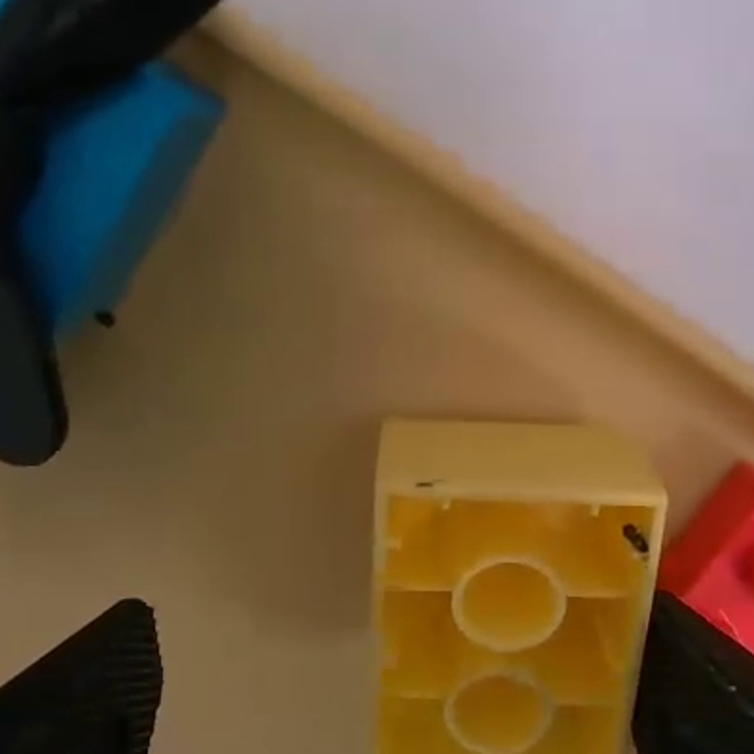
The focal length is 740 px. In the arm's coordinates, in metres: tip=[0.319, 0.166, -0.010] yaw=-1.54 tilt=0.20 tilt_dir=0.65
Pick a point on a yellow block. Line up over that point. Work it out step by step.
Yellow block: pixel (504, 616)
Spot straight below the gripper: (393, 635)
Error right in the image ≈ 0.014 m
Error up in the image ≈ 0.009 m
Image right, in the arm's axes = (cos(yaw), sin(yaw)) = (cos(-1.54), sin(-1.54)) = (0.031, -1.000)
Image up, in the arm's axes = (-sin(yaw), cos(yaw)) = (1.000, 0.031)
Move = error right · image right + error up · image up = 0.014 · (0.031, -1.000) + 0.009 · (1.000, 0.031) = (0.009, -0.014) m
Target = tip + move = (0.319, 0.166) + (0.009, -0.014) = (0.328, 0.152) m
Distance to move = √(0.009² + (-0.014)²) = 0.017 m
Already lined up (within 0.02 m)? 0.017 < 0.02, so yes
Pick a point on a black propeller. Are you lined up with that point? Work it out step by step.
Black propeller: pixel (14, 249)
Spot straight below the gripper: (393, 635)
Error right in the image ≈ -0.039 m
Error up in the image ≈ 0.050 m
Image right, in the arm's axes = (cos(yaw), sin(yaw)) = (cos(-1.54), sin(-1.54)) = (0.031, -1.000)
Image up, in the arm's axes = (-sin(yaw), cos(yaw)) = (1.000, 0.031)
Move = error right · image right + error up · image up = -0.039 · (0.031, -1.000) + 0.050 · (1.000, 0.031) = (0.049, 0.041) m
Target = tip + move = (0.319, 0.166) + (0.049, 0.041) = (0.368, 0.207) m
Distance to move = √(0.049² + 0.041²) = 0.064 m
Lined up (within 0.02 m)? 0.064 ≥ 0.02, so no
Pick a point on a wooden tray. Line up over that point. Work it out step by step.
Wooden tray: pixel (271, 360)
Spot straight below the gripper: (393, 635)
Error right in the image ≈ -0.018 m
Error up in the image ≈ 0.032 m
Image right, in the arm's axes = (cos(yaw), sin(yaw)) = (cos(-1.54), sin(-1.54)) = (0.031, -1.000)
Image up, in the arm's axes = (-sin(yaw), cos(yaw)) = (1.000, 0.031)
Move = error right · image right + error up · image up = -0.018 · (0.031, -1.000) + 0.032 · (1.000, 0.031) = (0.031, 0.019) m
Target = tip + move = (0.319, 0.166) + (0.031, 0.019) = (0.350, 0.185) m
Distance to move = √(0.031² + 0.019²) = 0.036 m
Already lined up (within 0.02 m)? 0.036 ≥ 0.02, so no
